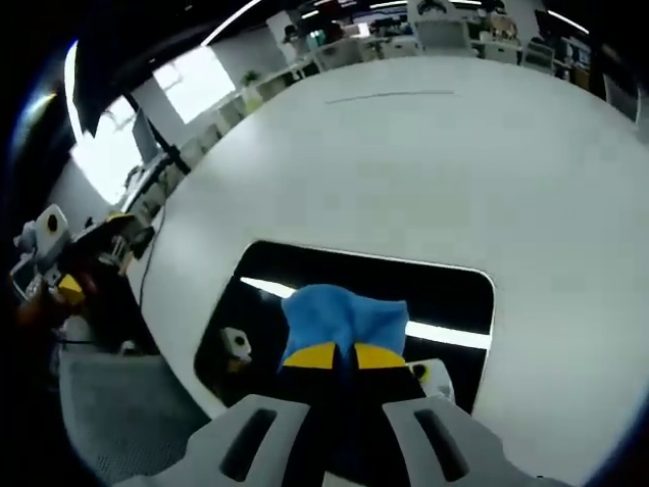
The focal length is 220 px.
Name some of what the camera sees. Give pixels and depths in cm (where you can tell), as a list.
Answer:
- blue cleaning cloth (344, 317): 11.3 cm
- mesh chair (110, 428)
- dark rectangular mirror (364, 290)
- white round table (426, 151): 21.2 cm

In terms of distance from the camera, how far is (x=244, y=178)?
0.35 metres

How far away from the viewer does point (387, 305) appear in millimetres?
113

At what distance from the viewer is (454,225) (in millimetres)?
150

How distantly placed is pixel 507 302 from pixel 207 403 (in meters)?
0.26

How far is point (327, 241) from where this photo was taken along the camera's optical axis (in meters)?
0.19

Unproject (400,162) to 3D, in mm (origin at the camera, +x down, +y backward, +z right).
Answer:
(-90, -216, 83)

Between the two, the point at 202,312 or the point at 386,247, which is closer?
the point at 386,247

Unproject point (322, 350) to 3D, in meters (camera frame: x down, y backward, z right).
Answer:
(0.052, -0.095, -0.001)

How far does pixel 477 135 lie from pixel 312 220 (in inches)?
9.34

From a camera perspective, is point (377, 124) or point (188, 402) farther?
point (377, 124)

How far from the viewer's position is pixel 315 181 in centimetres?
25.2

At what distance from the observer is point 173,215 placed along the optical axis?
16.86 inches

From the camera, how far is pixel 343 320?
0.11 meters

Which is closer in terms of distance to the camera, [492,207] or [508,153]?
[492,207]

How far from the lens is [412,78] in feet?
1.32

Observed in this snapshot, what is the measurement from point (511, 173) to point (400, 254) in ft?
0.52

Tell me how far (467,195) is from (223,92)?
5255 mm
